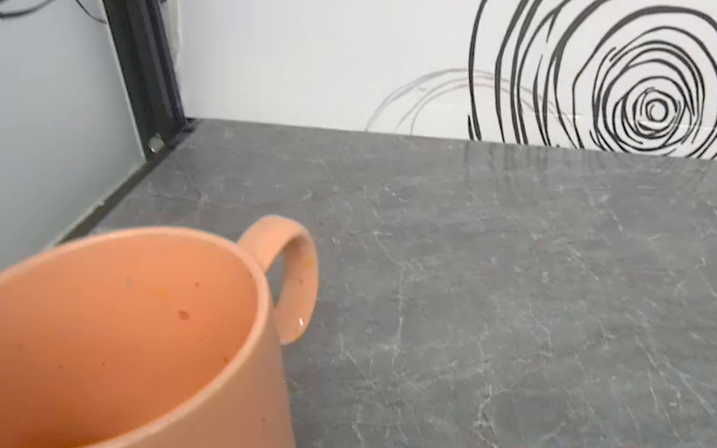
What's the camera depth reading for the orange mug at <108, 412>?
Answer:
About 9.2 in.
How far back from the lens is the spot at pixel <96, 358>?
Answer:
About 8.8 in.
I need to know if the spot at pixel <692, 421> is closer than 20 in to the camera.
Answer:
Yes.
Estimate how far the spot at pixel <528, 175> lies from the orange mug at <108, 412> in the physical scene.
Answer:
About 12.0 in.
What is the distance between the camera and the spot at pixel <400, 371>?
Answer:
About 11.1 in.
Which is the closer of the two, the spot at pixel <106, 115> or the spot at pixel <188, 288>?
Answer:
The spot at pixel <188, 288>.
Does the spot at pixel <528, 175> appear deeper in the image than the spot at pixel <494, 385>?
Answer:
Yes.
How long would a straight line from the spot at pixel <96, 358> to the spot at pixel <692, 421> be?
Answer:
About 9.5 in.
